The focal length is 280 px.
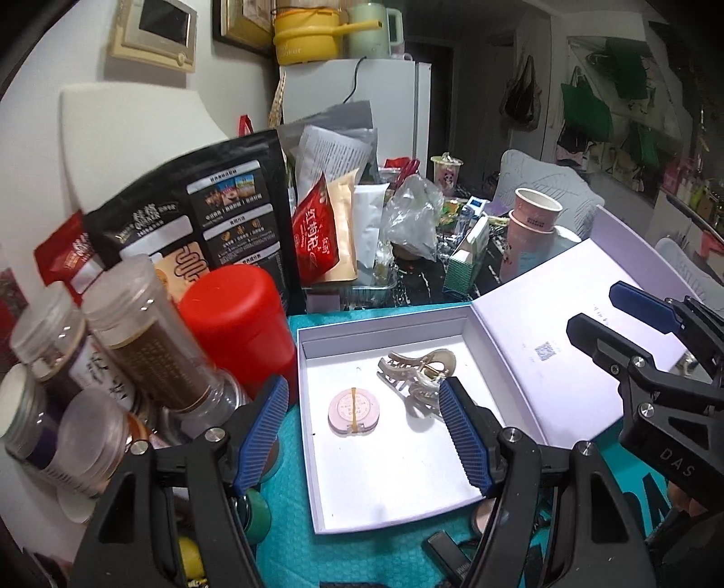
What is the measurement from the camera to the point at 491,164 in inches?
91.33

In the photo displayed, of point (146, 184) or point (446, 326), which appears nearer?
point (146, 184)

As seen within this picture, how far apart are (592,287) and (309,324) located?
389 mm

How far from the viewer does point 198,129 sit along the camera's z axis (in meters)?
0.360

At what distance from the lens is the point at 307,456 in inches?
8.47

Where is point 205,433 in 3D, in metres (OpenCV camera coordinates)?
(-0.049, 0.040, 0.071)

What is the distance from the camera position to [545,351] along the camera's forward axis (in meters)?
0.249

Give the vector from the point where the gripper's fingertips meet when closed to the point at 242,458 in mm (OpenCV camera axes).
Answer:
(-34, 10, -64)

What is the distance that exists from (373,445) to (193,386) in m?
0.188

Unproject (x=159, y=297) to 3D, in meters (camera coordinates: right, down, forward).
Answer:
(-0.121, -0.005, 0.136)

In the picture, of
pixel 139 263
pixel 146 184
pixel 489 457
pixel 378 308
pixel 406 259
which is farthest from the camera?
pixel 406 259

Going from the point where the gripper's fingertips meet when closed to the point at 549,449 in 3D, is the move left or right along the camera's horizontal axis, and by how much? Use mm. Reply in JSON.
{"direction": "right", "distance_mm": 62}

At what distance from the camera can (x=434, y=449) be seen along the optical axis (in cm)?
25.8

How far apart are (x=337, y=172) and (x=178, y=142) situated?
0.287 meters

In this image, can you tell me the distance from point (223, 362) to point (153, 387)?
0.074 meters

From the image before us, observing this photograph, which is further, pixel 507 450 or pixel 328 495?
pixel 328 495

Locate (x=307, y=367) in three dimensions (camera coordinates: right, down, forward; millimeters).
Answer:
(-65, 77, 339)

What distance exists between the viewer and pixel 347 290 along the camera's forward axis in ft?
1.321

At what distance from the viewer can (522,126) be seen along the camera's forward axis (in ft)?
5.228

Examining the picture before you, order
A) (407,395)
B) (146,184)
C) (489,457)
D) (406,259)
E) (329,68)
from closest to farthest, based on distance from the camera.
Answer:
(489,457) → (146,184) → (407,395) → (406,259) → (329,68)

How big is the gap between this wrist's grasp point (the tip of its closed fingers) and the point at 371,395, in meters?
0.177

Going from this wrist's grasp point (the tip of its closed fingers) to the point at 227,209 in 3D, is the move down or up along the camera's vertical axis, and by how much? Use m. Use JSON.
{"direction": "up", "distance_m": 0.140}

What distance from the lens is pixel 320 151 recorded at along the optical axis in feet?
1.478

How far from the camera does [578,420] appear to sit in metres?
0.189

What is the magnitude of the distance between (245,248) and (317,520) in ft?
0.935

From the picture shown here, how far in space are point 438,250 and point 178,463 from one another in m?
0.556
